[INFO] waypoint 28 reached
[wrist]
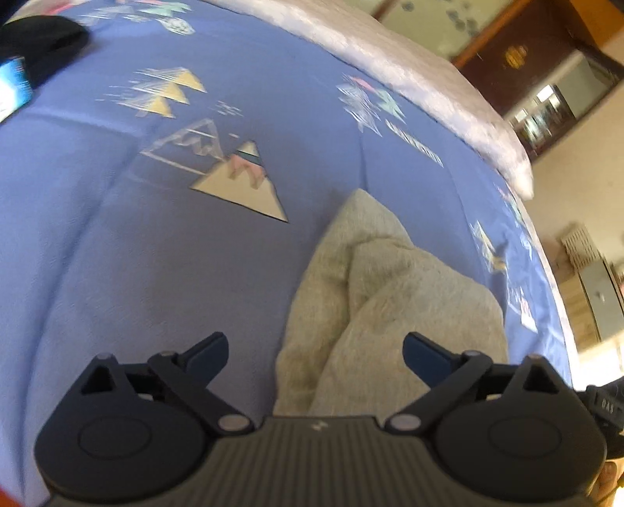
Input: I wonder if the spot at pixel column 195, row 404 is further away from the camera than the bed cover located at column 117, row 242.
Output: No.
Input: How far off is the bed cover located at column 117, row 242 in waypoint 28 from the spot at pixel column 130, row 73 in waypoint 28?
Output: 256 mm.
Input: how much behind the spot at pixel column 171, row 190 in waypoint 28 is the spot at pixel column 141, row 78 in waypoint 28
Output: 42 mm.
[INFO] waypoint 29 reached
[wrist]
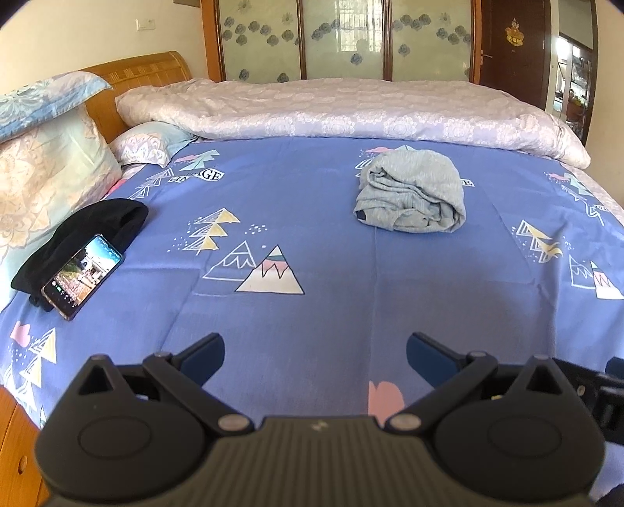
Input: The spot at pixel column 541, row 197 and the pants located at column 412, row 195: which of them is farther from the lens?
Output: The spot at pixel column 541, row 197.
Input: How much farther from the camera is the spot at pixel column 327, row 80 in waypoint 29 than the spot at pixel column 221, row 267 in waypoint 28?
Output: 1129 mm.
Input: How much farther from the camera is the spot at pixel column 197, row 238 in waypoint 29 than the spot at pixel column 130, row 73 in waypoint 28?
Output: 222 mm.
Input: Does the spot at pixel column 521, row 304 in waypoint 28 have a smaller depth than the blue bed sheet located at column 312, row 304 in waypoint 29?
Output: No.
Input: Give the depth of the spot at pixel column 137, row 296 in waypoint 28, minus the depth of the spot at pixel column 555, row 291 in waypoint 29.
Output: -163 mm.
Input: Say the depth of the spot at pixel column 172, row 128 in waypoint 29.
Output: 878 mm.
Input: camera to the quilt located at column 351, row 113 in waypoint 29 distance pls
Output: 833 mm.
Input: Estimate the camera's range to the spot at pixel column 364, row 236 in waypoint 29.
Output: 445 mm.
